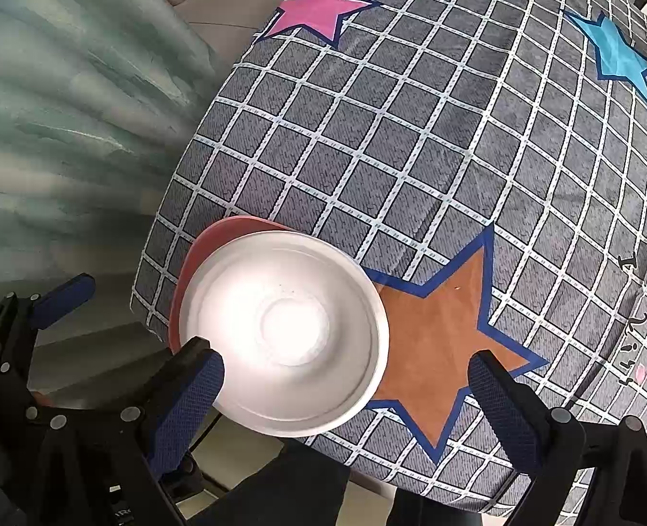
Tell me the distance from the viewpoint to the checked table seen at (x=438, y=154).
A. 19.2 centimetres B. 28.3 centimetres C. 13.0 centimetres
B.
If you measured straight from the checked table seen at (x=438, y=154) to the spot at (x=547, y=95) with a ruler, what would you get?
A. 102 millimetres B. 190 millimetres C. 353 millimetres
B.
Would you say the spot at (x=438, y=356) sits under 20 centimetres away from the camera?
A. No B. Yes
A.
